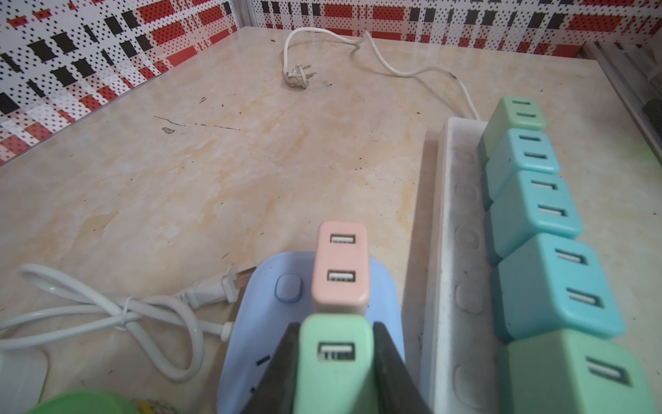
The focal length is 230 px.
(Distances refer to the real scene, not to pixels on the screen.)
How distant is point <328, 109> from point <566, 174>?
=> 27.8 cm.
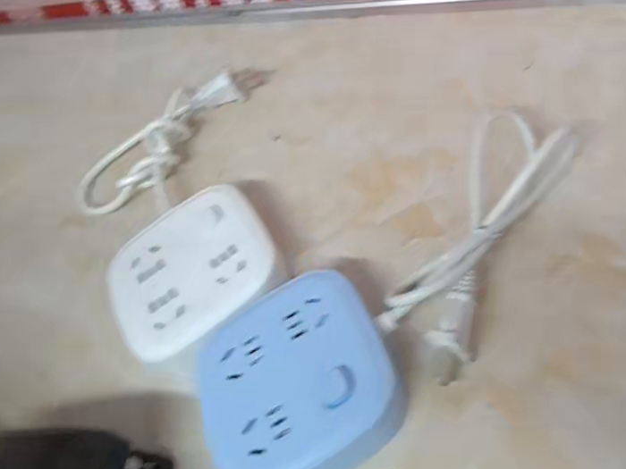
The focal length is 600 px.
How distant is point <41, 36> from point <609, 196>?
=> 60.6 cm.
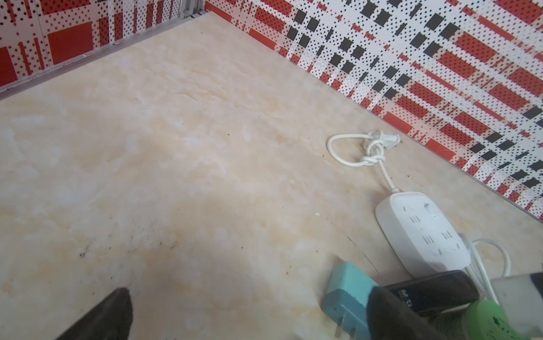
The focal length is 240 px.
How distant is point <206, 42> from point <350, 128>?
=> 29.3 cm.
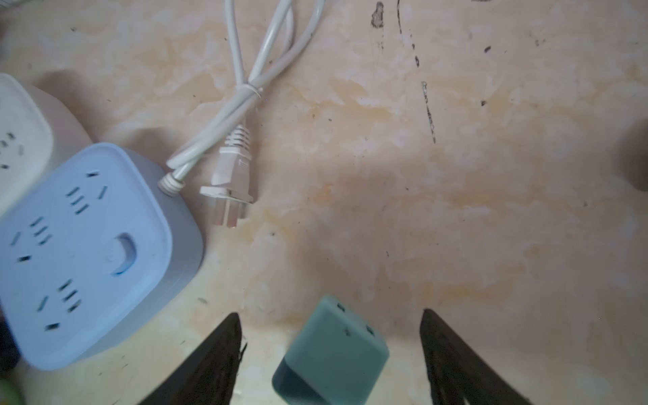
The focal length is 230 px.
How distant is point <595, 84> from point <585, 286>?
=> 11.7 cm.
